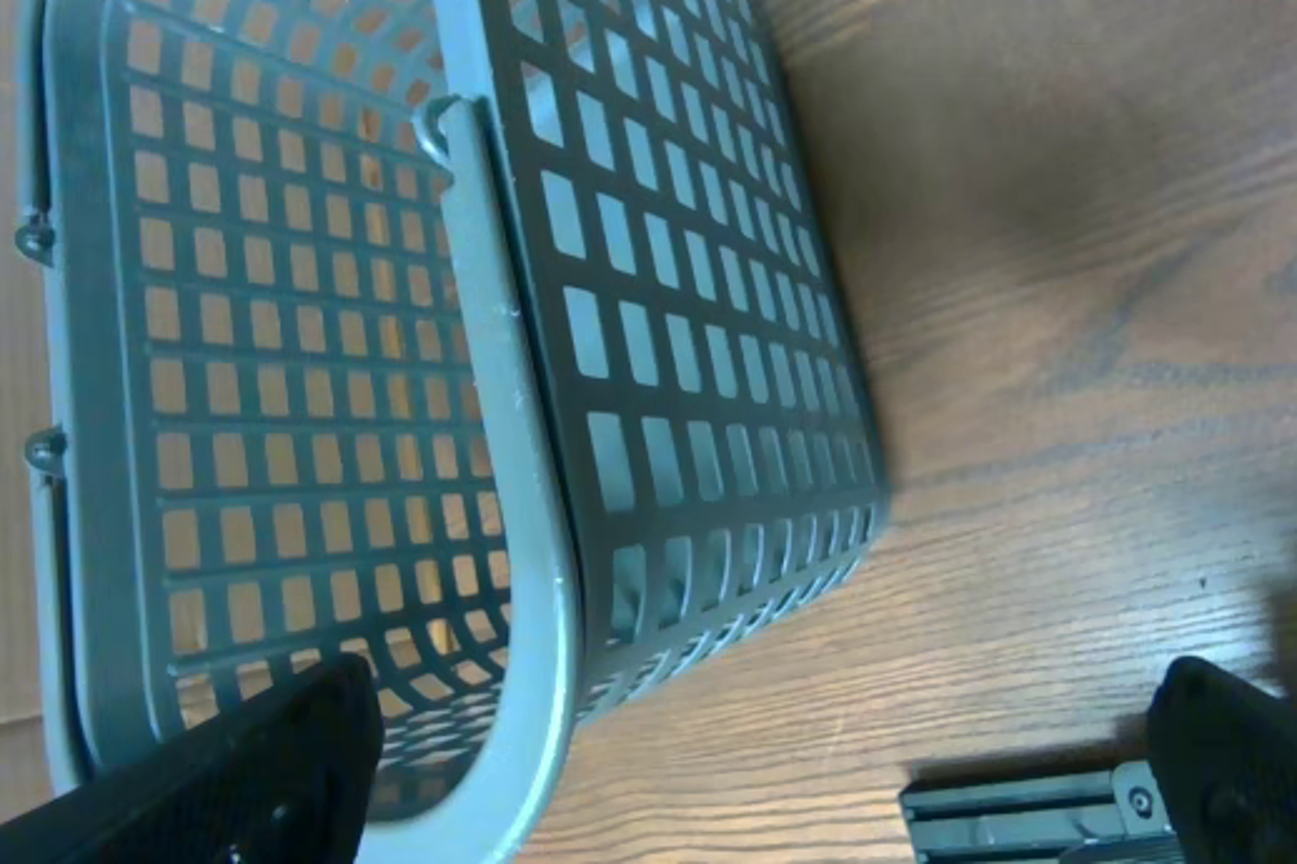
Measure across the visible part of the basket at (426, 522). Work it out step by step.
Physical span ≈ 31.2 cm
Edge pixels: (56, 410), (867, 410)
Apparent span = 867 - 56 = 811 px
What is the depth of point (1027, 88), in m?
0.39
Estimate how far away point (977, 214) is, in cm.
39.8
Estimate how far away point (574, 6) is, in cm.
26.6
